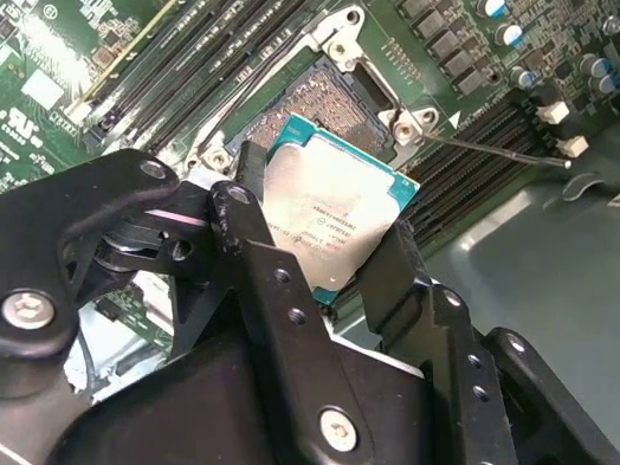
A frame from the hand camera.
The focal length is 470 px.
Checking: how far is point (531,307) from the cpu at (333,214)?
About 10.5 centimetres
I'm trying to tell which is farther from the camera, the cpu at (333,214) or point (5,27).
Point (5,27)
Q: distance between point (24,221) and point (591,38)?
About 23.1 centimetres
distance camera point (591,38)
About 20.7 centimetres
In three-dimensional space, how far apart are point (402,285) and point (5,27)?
About 18.2 centimetres
